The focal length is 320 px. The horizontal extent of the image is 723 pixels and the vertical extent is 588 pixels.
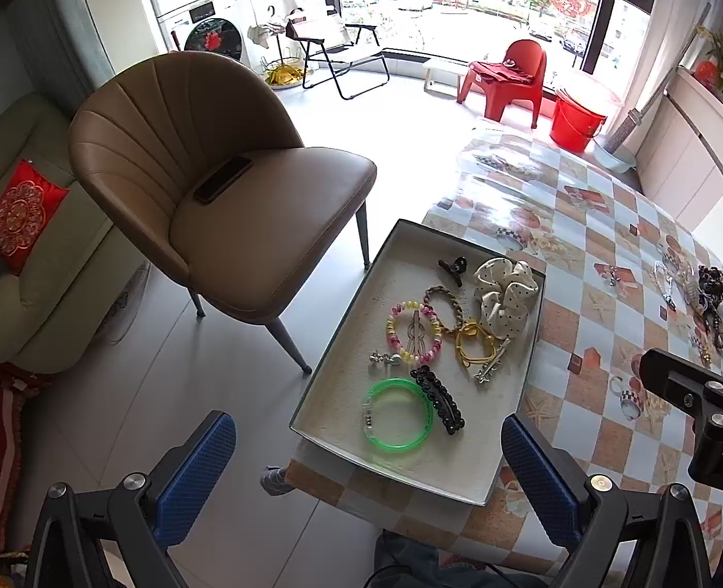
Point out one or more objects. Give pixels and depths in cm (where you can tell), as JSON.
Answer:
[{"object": "black clip", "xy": [438, 399], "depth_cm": 31.1}, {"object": "tray", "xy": [335, 378], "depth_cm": 34.6}, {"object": "dotted scrunchie", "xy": [505, 297], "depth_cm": 35.2}, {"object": "beaded bracelet", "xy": [413, 332]}, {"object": "green bangle", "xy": [398, 423]}]

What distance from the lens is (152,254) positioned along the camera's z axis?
1.745ft

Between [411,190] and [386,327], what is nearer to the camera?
[386,327]

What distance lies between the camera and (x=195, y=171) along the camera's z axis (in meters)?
0.746

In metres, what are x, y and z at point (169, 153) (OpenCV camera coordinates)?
(-0.490, -0.370, 0.659)

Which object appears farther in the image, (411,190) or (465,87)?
(465,87)

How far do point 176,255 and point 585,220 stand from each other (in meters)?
0.795

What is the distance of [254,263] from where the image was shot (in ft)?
1.932

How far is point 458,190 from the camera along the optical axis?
494 mm

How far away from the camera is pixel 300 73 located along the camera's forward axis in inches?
76.68

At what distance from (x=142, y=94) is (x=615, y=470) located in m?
1.141

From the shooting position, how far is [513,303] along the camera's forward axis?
345 mm

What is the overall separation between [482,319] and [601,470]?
0.841ft

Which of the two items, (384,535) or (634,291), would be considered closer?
(634,291)

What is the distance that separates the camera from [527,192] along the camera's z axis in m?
0.492

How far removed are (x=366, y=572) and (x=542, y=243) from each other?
90.5cm

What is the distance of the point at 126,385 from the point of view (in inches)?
36.32

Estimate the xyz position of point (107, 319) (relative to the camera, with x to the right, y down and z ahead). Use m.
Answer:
(-1.098, 0.080, 1.059)
